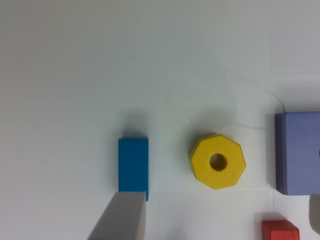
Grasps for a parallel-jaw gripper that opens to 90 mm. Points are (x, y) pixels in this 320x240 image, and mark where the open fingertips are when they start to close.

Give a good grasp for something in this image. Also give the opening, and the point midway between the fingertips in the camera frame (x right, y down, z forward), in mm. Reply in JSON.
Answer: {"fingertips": [[190, 185], [239, 132]], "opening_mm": 74, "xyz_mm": [55, 41, 315]}

